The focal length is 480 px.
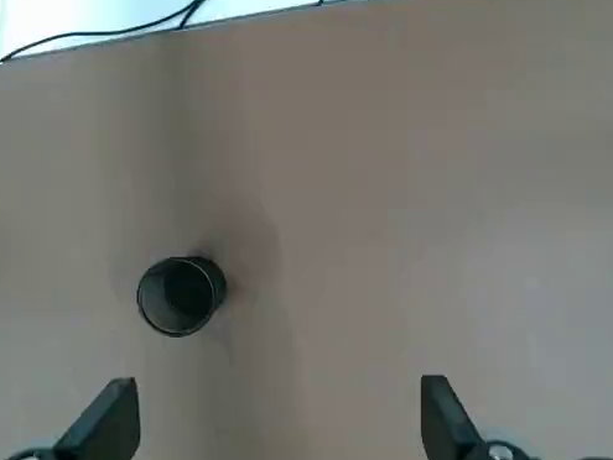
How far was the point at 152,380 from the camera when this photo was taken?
2.099ft

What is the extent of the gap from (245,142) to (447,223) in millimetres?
291

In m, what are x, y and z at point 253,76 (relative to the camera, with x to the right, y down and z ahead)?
(-0.072, -0.209, 0.642)

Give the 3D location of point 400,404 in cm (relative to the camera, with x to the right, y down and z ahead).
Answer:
(12.4, 23.0, 63.8)

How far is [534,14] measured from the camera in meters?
0.639

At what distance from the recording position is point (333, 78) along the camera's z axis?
2.104 feet

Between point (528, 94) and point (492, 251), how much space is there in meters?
0.220

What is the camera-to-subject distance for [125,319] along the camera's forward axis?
64.1 cm

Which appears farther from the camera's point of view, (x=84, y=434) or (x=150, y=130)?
(x=150, y=130)

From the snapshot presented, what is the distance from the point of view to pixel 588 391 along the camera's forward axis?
25.08 inches

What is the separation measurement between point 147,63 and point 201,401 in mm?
459

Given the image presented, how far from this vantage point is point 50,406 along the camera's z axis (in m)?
0.640

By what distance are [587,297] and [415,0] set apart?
0.464 meters

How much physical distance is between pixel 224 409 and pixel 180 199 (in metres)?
0.284

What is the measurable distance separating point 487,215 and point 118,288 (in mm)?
502

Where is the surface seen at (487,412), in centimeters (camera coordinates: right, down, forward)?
(23.9, 24.1, 63.7)

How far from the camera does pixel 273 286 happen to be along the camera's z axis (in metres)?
0.640

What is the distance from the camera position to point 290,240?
640mm

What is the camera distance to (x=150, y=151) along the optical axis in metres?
0.642

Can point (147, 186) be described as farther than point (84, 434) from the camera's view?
Yes
